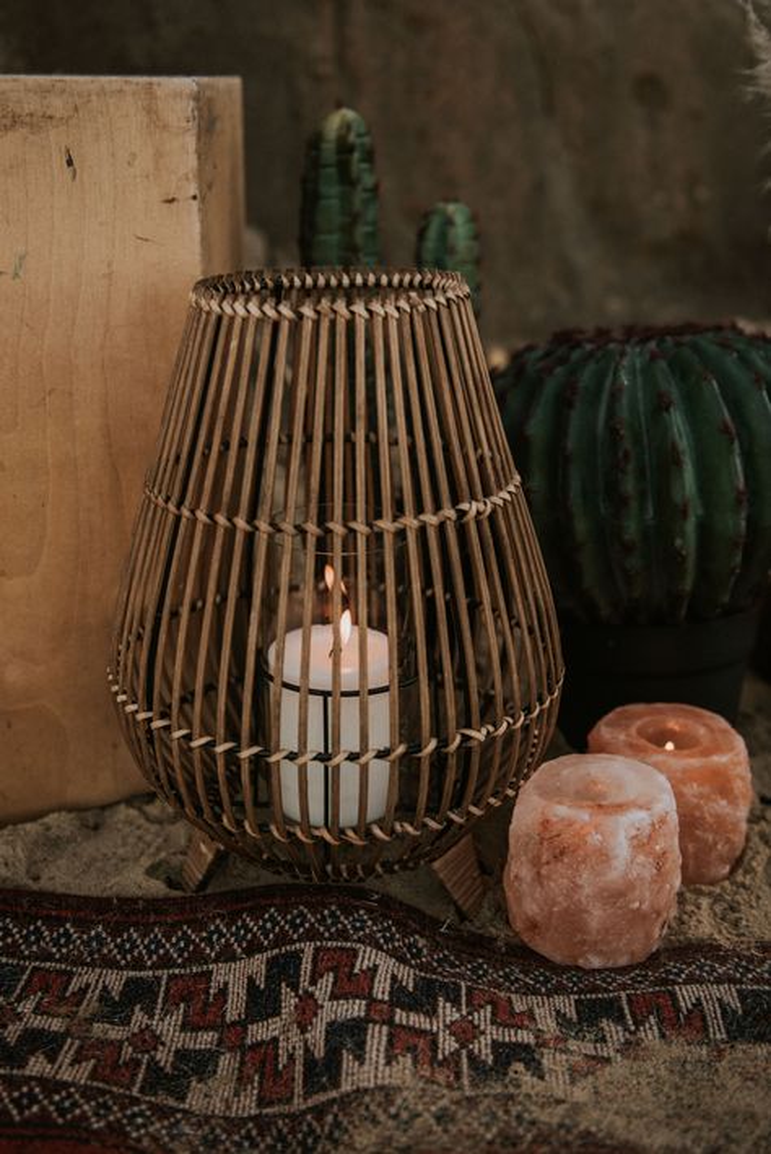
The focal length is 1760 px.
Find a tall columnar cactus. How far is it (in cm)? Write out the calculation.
Pixel: (339, 195)
Edges: (335, 265), (342, 109)
Apparent span = √((342 - 335)² + (265 - 109)²) = 156 px
True span ≈ 9.6 cm
Depth = focal length × true span / apparent span = 1760 × 9.6 / 156 = 108.3 cm
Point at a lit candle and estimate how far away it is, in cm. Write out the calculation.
Pixel: (324, 720)
Edges: (327, 577), (340, 824)
Apparent span = √((340 - 327)² + (824 - 577)²) = 247 px
True span ≈ 12.3 cm
Depth = focal length × true span / apparent span = 1760 × 12.3 / 247 = 87.6 cm
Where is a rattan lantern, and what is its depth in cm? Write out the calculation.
Pixel: (335, 577)
Edges: (326, 275), (340, 875)
Apparent span = √((340 - 326)² + (875 - 275)²) = 600 px
True span ≈ 29.1 cm
Depth = focal length × true span / apparent span = 1760 × 29.1 / 600 = 85.4 cm
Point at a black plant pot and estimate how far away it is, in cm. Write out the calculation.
Pixel: (653, 667)
Edges: (565, 683), (750, 650)
Apparent span = √((750 - 565)² + (683 - 650)²) = 188 px
True span ≈ 11.2 cm
Depth = focal length × true span / apparent span = 1760 × 11.2 / 188 = 104.9 cm
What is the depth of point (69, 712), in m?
0.988
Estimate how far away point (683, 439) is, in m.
0.981
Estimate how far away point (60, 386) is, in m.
0.932
